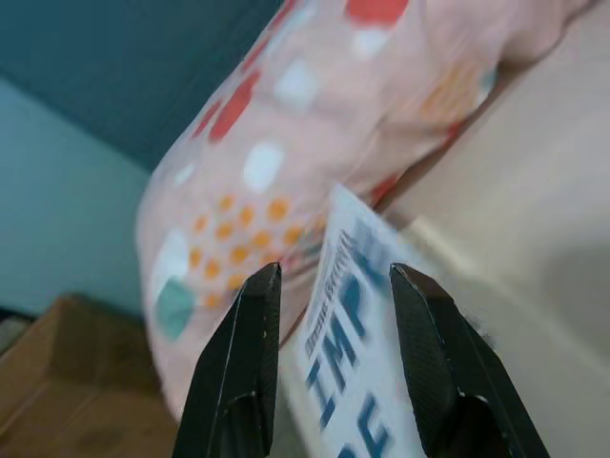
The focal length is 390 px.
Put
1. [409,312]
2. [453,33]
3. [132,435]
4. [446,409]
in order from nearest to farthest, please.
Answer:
[446,409] < [409,312] < [453,33] < [132,435]

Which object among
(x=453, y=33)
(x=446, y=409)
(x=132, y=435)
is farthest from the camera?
(x=132, y=435)

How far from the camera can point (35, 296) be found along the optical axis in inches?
32.13

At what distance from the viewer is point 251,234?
1.003ft

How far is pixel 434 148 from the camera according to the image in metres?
0.31

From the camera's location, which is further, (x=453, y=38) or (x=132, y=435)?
(x=132, y=435)

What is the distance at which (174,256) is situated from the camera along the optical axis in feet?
1.09

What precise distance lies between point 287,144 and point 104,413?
2.444 feet

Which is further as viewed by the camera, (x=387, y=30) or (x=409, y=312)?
(x=387, y=30)

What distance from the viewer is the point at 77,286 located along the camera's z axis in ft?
2.73

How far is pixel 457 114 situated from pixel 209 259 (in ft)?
0.75

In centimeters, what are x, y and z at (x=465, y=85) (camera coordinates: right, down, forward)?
(12.1, -10.4, 29.5)

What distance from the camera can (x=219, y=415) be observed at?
6.3 cm

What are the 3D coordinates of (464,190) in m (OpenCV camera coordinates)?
(0.119, -0.023, 0.291)

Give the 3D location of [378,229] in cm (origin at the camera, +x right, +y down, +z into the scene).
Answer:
(3.9, 0.5, 21.0)

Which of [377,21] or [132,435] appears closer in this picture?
[377,21]

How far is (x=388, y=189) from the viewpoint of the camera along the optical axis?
309 mm

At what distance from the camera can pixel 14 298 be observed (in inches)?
31.75

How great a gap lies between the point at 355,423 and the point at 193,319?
15.9 cm

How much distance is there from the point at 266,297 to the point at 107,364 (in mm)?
854

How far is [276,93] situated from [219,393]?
11.67 inches

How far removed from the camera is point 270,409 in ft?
0.25

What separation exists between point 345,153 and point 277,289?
0.20 metres
